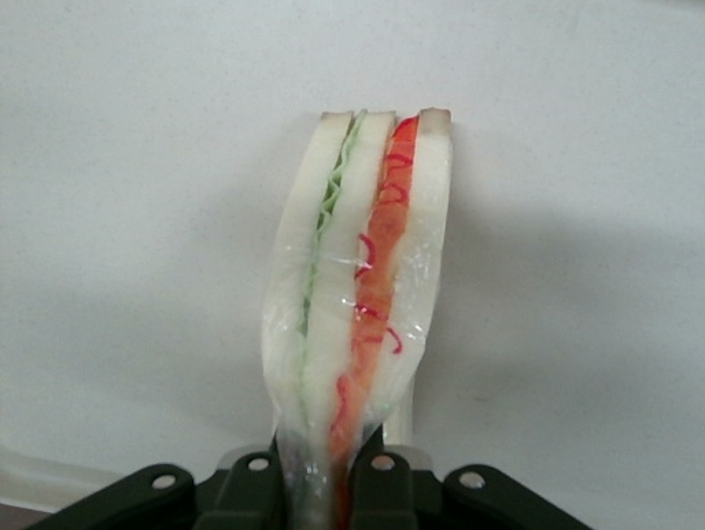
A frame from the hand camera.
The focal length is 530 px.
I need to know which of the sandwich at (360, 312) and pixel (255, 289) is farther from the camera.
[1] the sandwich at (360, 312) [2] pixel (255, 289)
2

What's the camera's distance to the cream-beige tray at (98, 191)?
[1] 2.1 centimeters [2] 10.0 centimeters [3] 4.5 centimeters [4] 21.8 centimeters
4

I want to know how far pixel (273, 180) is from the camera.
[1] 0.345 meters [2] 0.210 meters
2

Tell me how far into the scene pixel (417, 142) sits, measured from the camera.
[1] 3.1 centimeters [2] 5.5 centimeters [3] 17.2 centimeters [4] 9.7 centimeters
3

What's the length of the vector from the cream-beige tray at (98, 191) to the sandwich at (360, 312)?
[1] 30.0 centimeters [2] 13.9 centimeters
2

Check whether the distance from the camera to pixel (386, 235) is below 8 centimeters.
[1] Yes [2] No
2

